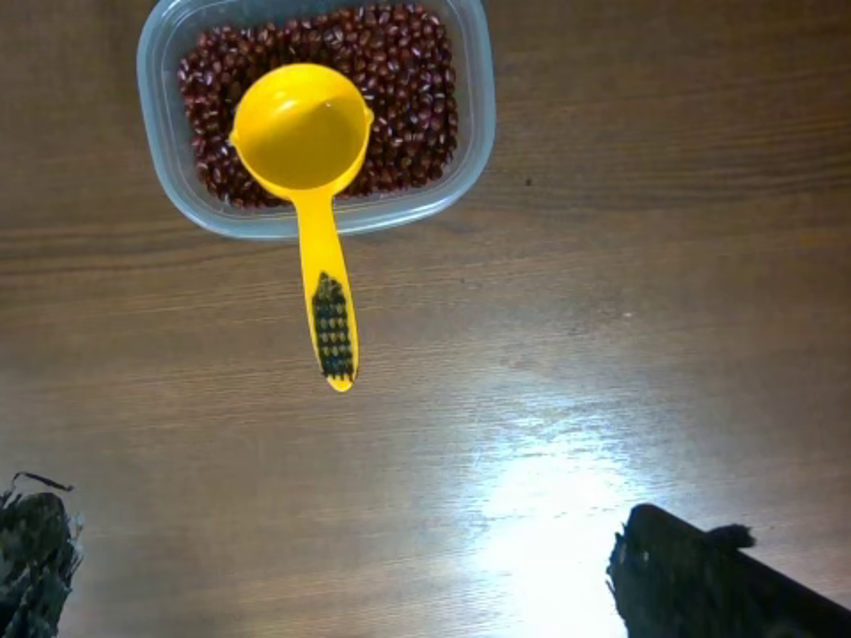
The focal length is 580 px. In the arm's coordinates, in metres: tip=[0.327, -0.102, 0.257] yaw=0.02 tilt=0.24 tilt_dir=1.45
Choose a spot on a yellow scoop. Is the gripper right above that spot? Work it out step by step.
Yellow scoop: at (311, 213)
Going straight down, the gripper lands at: (339, 324)
Error right in the picture ≈ -0.013 m
Error up in the picture ≈ 0.049 m
Picture right, in the arm's axes = (cos(yaw), sin(yaw)) = (cos(0.02), sin(0.02)) = (1.000, 0.020)
Picture up, in the arm's axes = (-sin(yaw), cos(yaw)) = (-0.020, 1.000)
Move = error right × picture right + error up × picture up = -0.013 × (1.000, 0.020) + 0.049 × (-0.020, 1.000) = (-0.014, 0.049) m
Target = tip + move = (0.327, -0.102) + (-0.014, 0.049) = (0.313, -0.053) m
Distance to move = √((-0.014)² + 0.049²) = 0.051 m
Lined up (within 0.02 m)? 0.051 ≥ 0.02, so no
